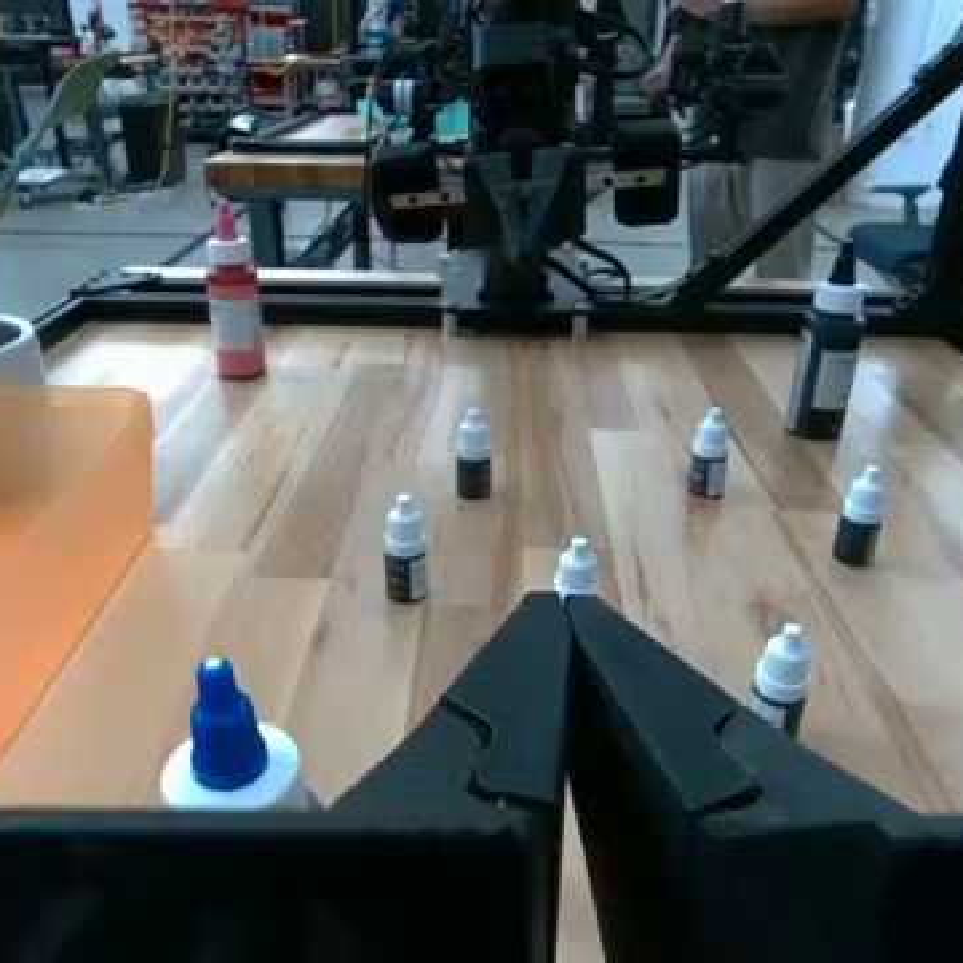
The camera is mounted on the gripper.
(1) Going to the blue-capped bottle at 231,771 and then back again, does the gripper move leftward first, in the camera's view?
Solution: yes
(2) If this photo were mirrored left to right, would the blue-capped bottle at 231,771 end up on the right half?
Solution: yes
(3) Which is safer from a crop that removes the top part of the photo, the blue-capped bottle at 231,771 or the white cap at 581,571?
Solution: the blue-capped bottle
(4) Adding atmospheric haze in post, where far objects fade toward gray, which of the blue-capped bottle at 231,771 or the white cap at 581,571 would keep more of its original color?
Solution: the blue-capped bottle
